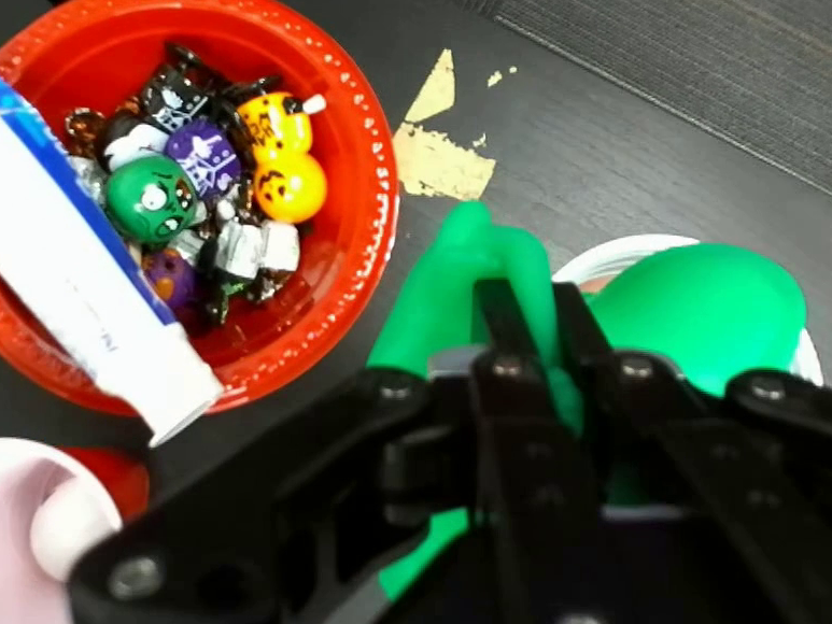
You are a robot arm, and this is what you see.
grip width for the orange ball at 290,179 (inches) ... 1.2
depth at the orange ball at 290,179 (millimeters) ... 324
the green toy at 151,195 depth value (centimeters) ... 29.2
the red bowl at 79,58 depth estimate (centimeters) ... 32.5
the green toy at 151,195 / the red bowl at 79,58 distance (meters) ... 0.077
